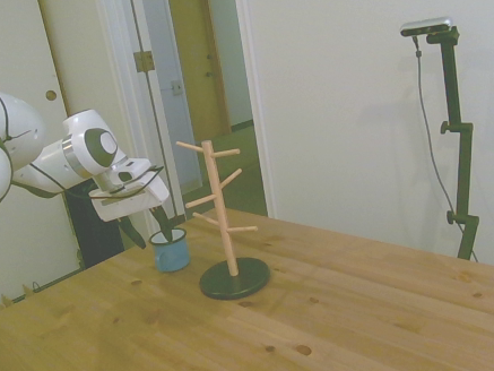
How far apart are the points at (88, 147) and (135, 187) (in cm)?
15.9
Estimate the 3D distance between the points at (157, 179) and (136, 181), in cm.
4.7
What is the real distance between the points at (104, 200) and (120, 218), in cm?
5.7
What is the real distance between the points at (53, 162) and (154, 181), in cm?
20.6
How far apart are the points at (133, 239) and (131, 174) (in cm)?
20.0
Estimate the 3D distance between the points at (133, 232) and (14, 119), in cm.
50.3
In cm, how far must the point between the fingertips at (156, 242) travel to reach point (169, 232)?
5.3
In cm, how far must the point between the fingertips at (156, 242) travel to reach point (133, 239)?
5.6
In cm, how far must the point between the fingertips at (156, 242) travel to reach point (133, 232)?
6.0
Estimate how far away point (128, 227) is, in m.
1.069
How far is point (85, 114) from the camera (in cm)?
94.8
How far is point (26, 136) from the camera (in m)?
0.657
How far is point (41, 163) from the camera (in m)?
0.871
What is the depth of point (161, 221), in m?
1.031
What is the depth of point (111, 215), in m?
1.057
